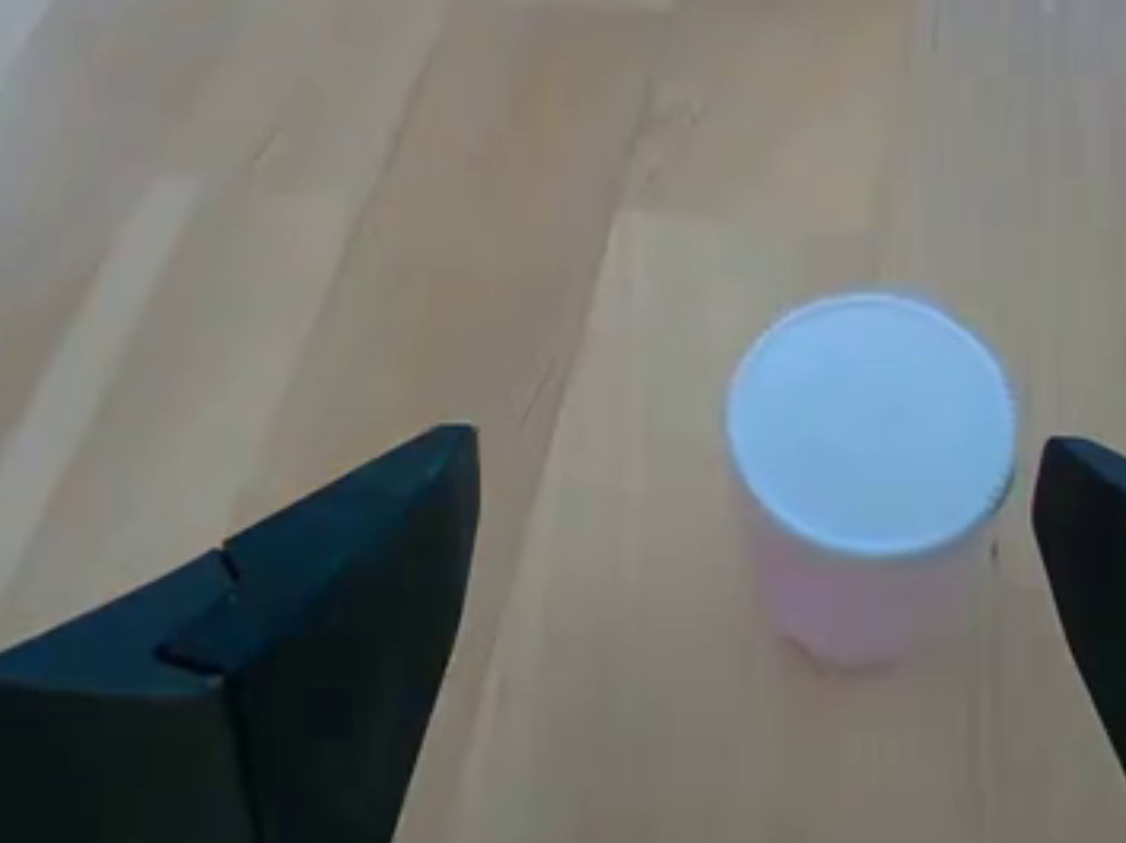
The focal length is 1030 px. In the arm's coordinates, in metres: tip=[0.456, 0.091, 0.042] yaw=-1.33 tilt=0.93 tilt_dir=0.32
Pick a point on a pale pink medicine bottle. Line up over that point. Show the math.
Pale pink medicine bottle: pixel (869, 485)
Where the gripper would land: (762, 481)
Gap right in the picture ≈ 0.011 m
Gap up in the picture ≈ -0.007 m
Picture right, in the arm's axes = (cos(yaw), sin(yaw)) = (cos(-1.33), sin(-1.33)) = (0.238, -0.971)
Picture up, in the arm's axes = (-sin(yaw), cos(yaw)) = (0.971, 0.238)
Move = gap right × picture right + gap up × picture up = 0.011 × (0.238, -0.971) + (-0.007) × (0.971, 0.238) = (-0.004, -0.012) m
New position = tip + move = (0.456, 0.091) + (-0.004, -0.012) = (0.452, 0.079) m
Length of the move = √((-0.004)² + (-0.012)²) = 0.013 m
Lined up before moving (within 0.02 m)? 0.013 < 0.02, so yes
